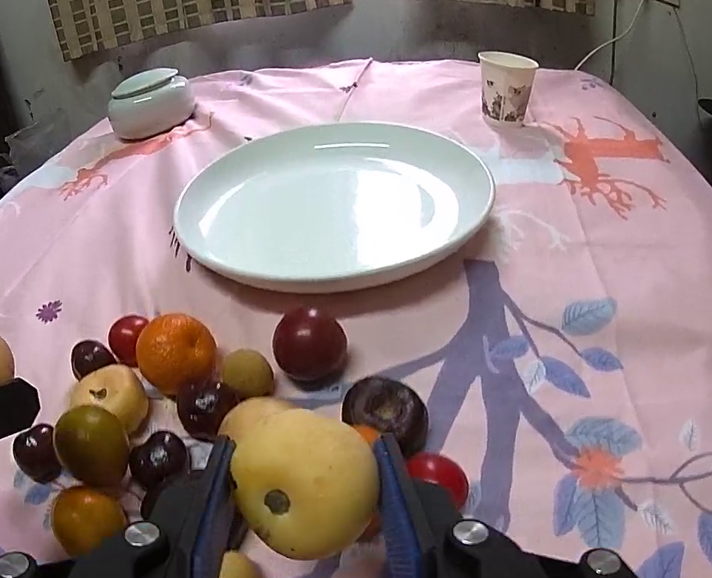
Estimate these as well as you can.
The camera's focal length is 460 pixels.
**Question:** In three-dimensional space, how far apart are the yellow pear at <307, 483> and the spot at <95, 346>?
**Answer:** 21.5 cm.

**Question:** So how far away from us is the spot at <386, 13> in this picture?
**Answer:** 107.2 cm.

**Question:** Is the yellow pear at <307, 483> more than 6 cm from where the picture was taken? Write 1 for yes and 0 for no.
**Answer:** 1

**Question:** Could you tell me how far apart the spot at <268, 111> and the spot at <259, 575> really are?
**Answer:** 58.5 cm.

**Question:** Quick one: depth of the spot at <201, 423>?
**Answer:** 21.2 cm.

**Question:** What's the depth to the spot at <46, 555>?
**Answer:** 16.3 cm.

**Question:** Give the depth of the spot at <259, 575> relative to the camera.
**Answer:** 15.8 cm.

